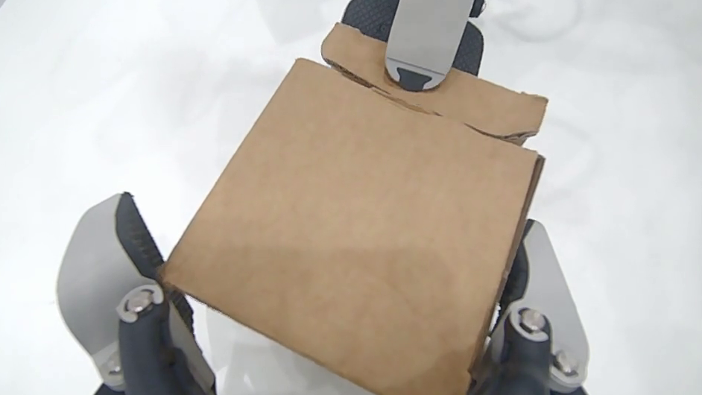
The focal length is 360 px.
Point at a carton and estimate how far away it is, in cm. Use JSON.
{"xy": [372, 194], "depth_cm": 10.5}
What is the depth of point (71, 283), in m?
0.083
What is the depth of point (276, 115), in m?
0.117
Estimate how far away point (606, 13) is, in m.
0.233
